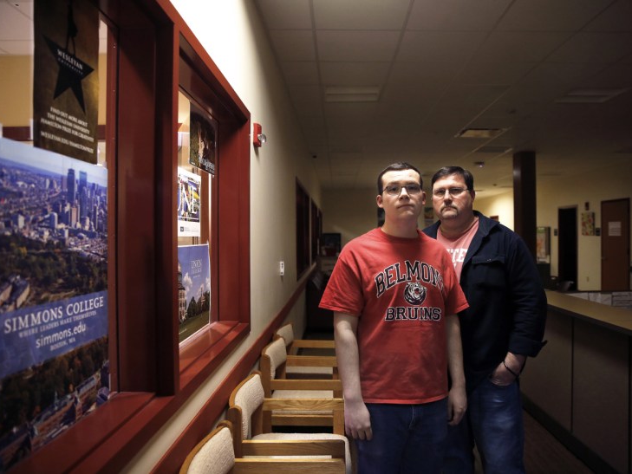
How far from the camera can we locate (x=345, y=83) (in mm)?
3837

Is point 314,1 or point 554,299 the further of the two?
point 554,299

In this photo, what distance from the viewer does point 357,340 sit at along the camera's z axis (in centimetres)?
143

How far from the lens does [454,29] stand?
9.16ft

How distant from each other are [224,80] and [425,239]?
3.45ft

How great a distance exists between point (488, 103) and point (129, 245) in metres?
4.47

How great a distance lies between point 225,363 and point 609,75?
4239 mm

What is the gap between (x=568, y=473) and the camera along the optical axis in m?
2.32

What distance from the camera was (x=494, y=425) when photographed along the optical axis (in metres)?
1.64

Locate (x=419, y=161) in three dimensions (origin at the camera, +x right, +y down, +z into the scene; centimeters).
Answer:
(212, -155, 809)

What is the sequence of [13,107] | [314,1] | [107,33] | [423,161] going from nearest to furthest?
[13,107] → [107,33] → [314,1] → [423,161]

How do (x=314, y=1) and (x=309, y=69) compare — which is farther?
(x=309, y=69)

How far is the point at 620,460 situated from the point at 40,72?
3.05 metres

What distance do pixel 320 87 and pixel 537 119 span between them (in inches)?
120

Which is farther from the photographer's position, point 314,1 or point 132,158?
point 314,1

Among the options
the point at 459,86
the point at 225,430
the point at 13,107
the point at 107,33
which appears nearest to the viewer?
the point at 13,107

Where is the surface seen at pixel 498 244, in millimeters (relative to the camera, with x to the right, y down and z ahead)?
(786, 34, 1697)

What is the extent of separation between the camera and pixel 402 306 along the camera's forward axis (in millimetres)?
1381

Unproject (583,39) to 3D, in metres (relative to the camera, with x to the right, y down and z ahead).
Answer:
(2.02, -1.49, 2.96)

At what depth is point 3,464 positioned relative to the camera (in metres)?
0.69

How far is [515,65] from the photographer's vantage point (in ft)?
11.3

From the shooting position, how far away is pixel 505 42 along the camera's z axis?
2987mm

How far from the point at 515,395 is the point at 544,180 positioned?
11.0 metres
